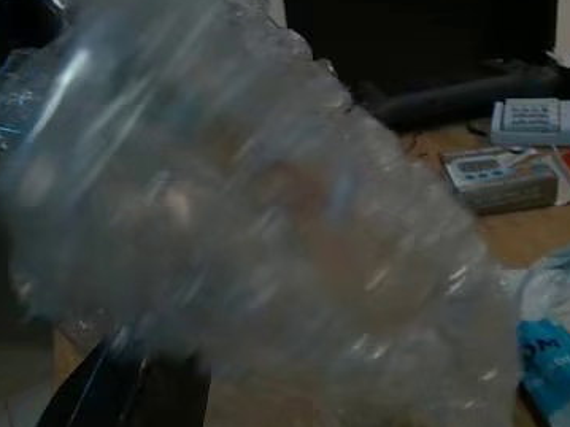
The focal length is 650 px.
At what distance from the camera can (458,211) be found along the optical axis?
0.373 ft

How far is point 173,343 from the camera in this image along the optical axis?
8.5 centimetres

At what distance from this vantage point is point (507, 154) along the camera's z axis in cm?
49.8

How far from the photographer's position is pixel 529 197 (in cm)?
46.2

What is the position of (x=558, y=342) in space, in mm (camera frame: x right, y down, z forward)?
(128, 61, 295)

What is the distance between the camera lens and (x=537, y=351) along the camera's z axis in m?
0.295

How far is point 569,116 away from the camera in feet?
1.829

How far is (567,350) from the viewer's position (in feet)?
0.947

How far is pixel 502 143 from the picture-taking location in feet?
1.858

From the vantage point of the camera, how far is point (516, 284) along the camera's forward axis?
35.3 cm
